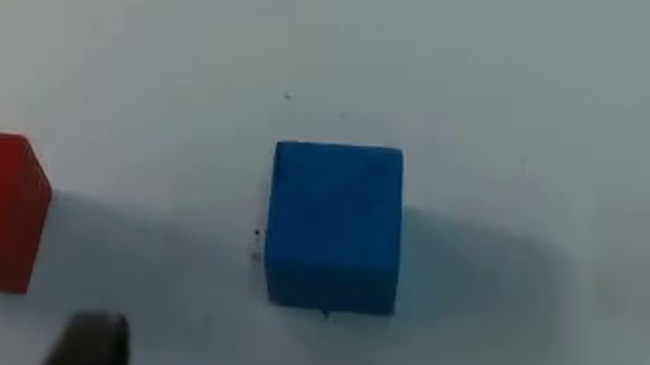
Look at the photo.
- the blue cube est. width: 47mm
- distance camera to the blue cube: 437mm
